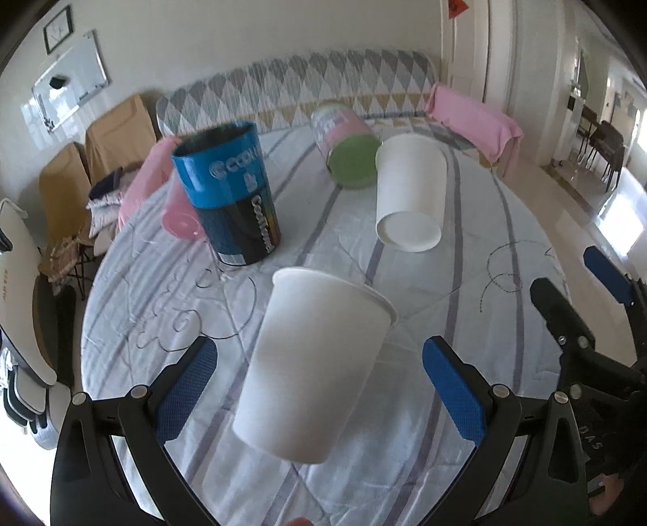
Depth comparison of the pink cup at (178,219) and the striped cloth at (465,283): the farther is the pink cup.
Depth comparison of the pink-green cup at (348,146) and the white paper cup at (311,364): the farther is the pink-green cup.
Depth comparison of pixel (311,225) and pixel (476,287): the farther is pixel (311,225).
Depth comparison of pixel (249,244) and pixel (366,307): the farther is pixel (249,244).
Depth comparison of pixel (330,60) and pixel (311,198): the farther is pixel (330,60).
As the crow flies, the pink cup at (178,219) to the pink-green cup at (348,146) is 17.6 cm.
